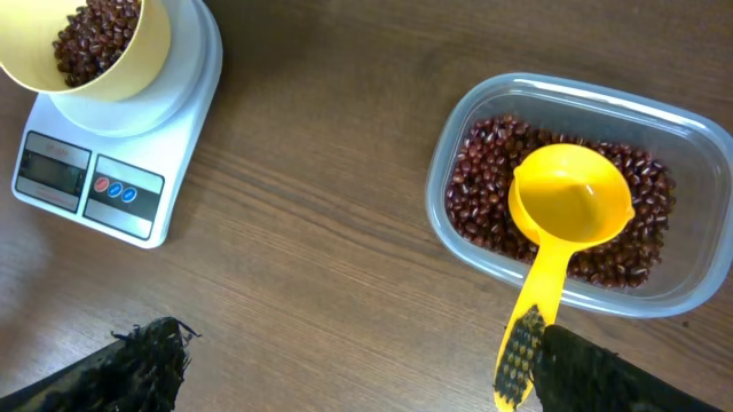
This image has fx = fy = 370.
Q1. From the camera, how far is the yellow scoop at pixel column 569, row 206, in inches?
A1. 9.1 in

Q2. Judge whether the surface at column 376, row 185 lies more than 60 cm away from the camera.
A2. No

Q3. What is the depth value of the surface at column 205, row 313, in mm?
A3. 305 mm

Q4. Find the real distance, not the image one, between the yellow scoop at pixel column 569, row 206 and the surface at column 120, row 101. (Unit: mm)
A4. 337 mm

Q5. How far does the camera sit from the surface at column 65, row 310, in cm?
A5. 32.3 cm

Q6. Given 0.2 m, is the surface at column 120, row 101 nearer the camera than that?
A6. No

